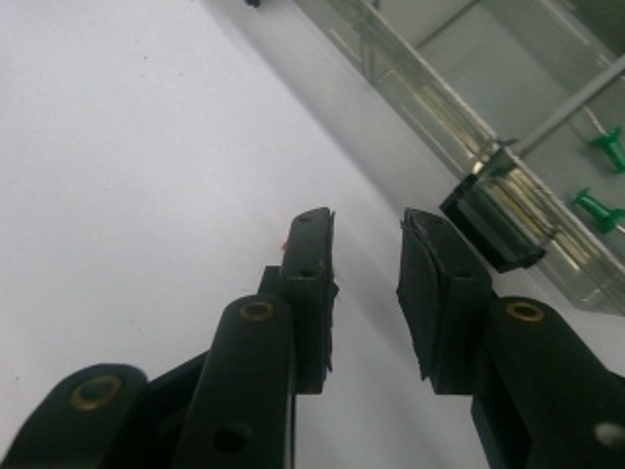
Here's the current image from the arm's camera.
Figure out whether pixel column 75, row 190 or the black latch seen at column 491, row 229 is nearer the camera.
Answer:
the black latch seen at column 491, row 229
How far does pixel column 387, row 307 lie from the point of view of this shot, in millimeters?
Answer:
approximately 129 millimeters
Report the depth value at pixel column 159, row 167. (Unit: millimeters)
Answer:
approximately 145 millimeters
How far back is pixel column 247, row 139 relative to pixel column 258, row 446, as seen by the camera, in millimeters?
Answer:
approximately 95 millimeters
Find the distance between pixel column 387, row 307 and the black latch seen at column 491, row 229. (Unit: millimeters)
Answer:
approximately 41 millimeters
